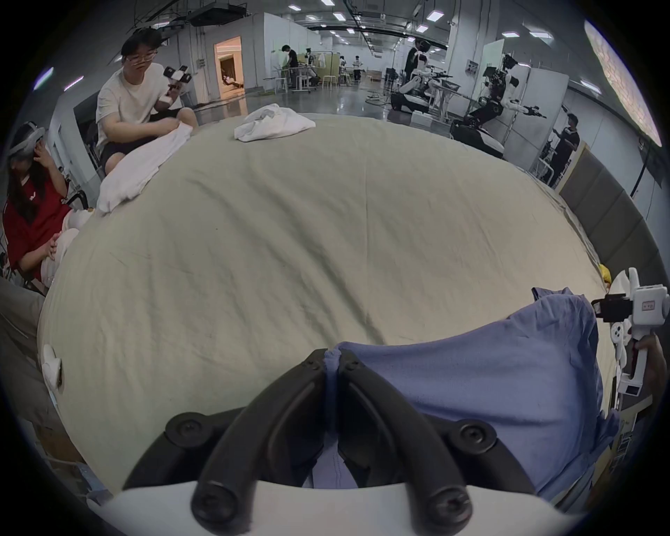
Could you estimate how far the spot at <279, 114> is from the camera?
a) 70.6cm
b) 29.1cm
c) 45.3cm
c
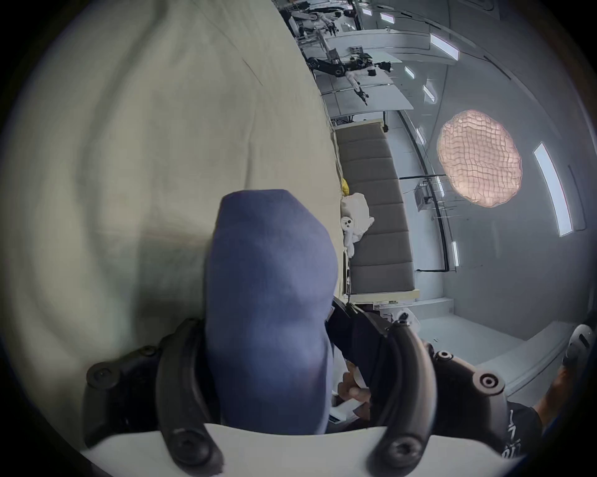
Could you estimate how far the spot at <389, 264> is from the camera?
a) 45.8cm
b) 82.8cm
b
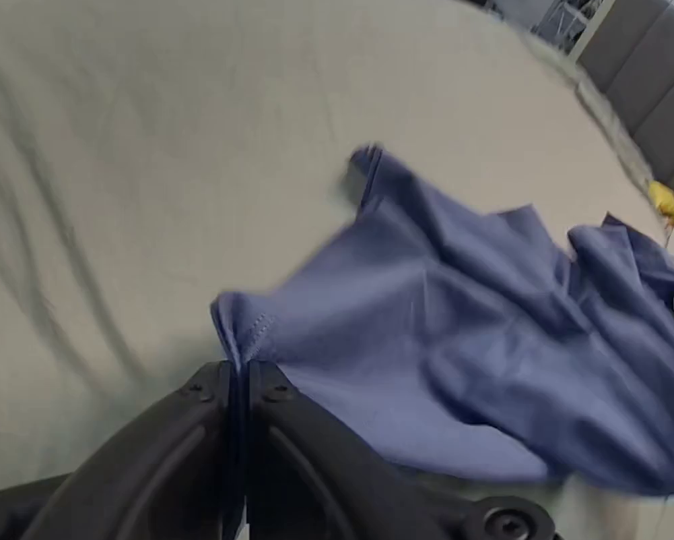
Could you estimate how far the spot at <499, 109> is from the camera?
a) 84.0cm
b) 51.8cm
b
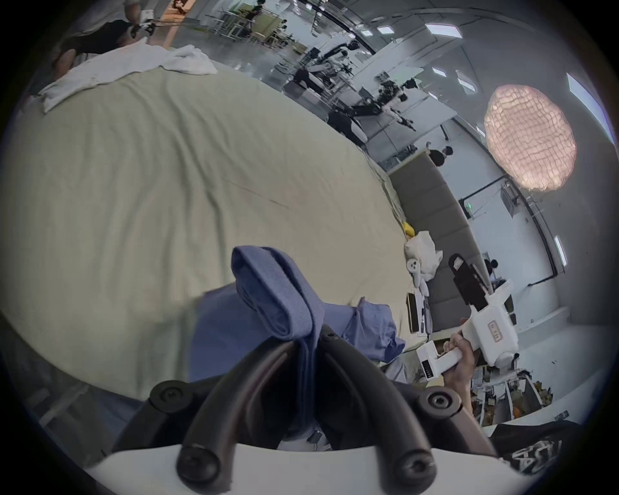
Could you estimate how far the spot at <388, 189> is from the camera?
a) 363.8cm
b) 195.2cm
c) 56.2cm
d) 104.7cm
d
